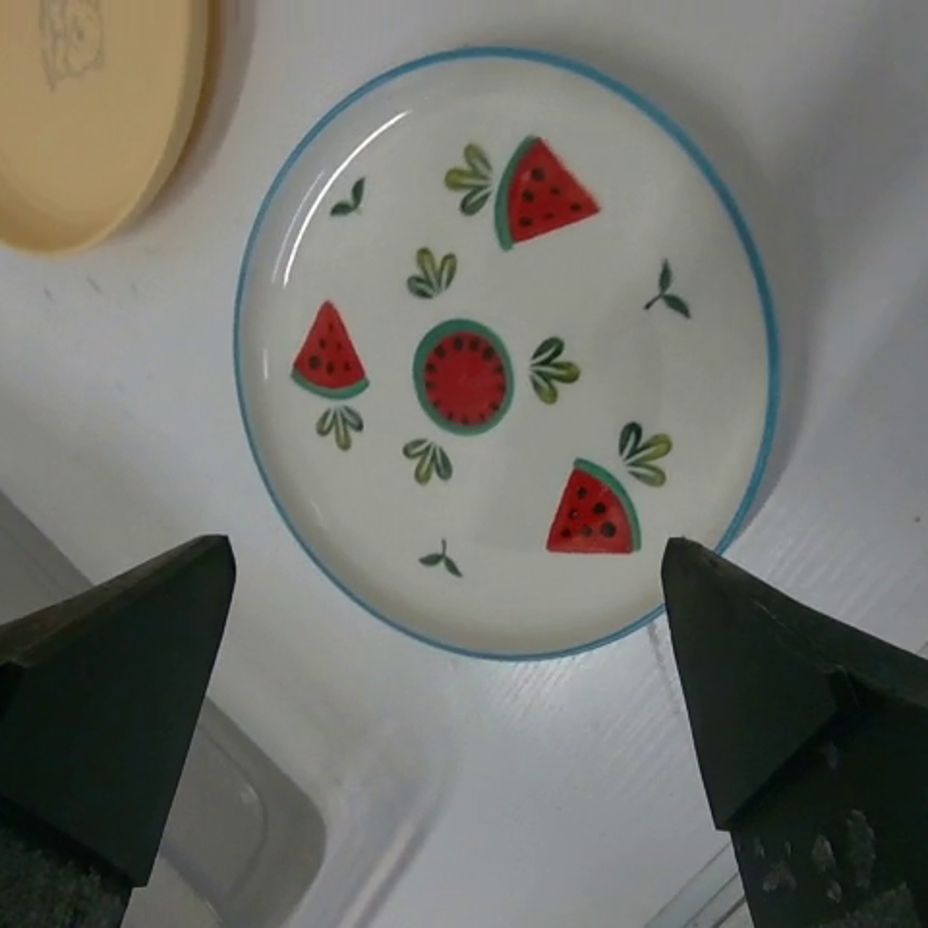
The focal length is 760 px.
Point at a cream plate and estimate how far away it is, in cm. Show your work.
Pixel: (505, 348)
Edges: (448, 52), (562, 652)
Span in the image = √((562 − 448)² + (652 − 52)²) = 611 px
Actual span ≈ 20.6 cm
Distance from the camera = focal length × actual span ÷ span in the image = 760 × 20.6 ÷ 611 = 25.6 cm
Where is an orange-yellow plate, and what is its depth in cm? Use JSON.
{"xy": [51, 105], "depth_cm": 35.2}
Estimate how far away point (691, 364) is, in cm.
23.6
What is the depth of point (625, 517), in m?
0.26
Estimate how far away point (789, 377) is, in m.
0.23
